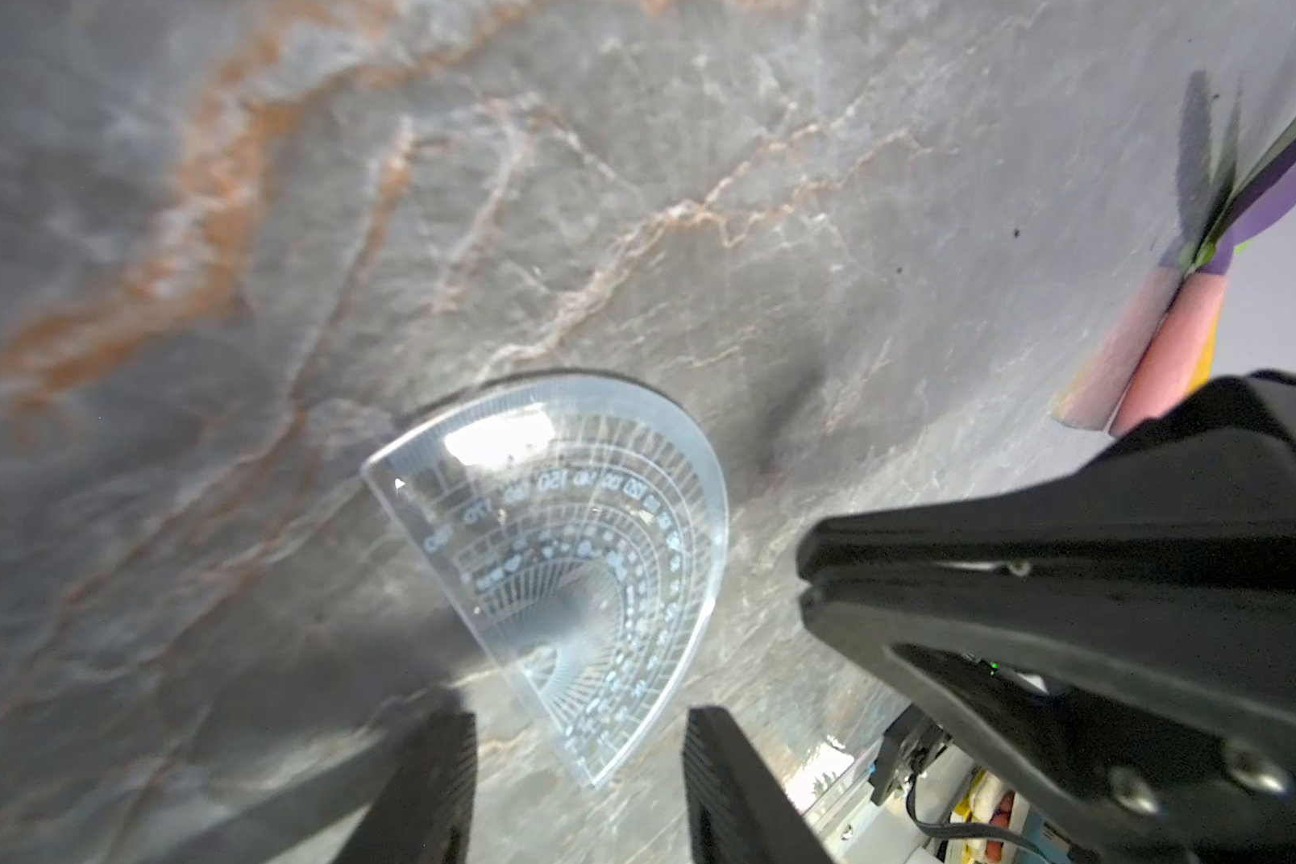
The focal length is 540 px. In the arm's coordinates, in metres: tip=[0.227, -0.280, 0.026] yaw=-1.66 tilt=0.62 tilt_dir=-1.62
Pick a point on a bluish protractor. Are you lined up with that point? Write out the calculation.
Bluish protractor: pixel (568, 556)
Spot straight below the gripper: (534, 690)
Offset right in the picture ≈ 0.008 m
Offset up in the picture ≈ 0.026 m
Picture right, in the arm's axes = (cos(yaw), sin(yaw)) = (cos(-1.66), sin(-1.66)) = (-0.089, -0.996)
Picture up, in the arm's axes = (-sin(yaw), cos(yaw)) = (0.996, -0.089)
Move = offset right · picture right + offset up · picture up = 0.008 · (-0.089, -0.996) + 0.026 · (0.996, -0.089) = (0.025, -0.010) m
Goal = tip + move = (0.227, -0.280) + (0.025, -0.010) = (0.252, -0.290) m
Length of the move = √(0.025² + (-0.010)²) = 0.027 m
Lined up (within 0.02 m)? 0.027 ≥ 0.02, so no
